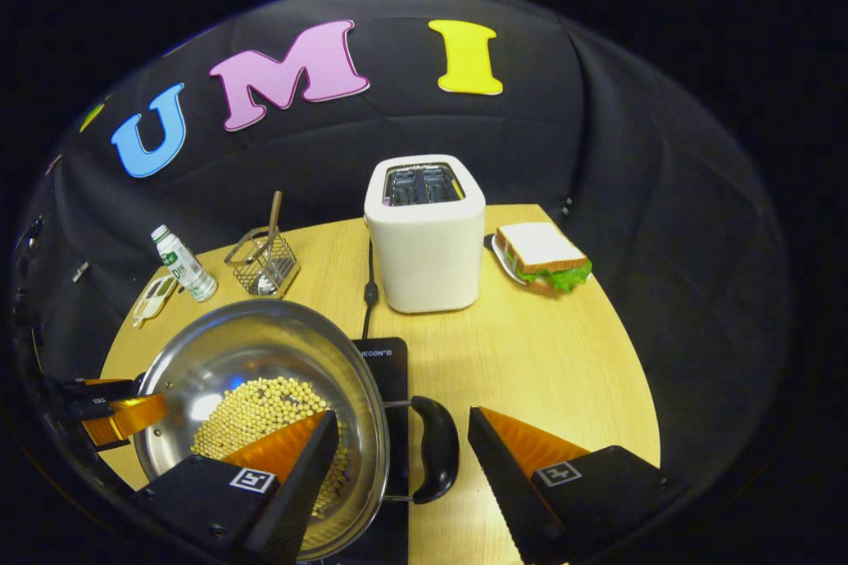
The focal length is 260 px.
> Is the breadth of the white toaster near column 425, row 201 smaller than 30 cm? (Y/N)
Y.
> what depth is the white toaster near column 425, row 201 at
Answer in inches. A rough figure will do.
Roughly 10 in.
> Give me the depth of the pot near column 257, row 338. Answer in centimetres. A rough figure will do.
Roughly 24 cm.
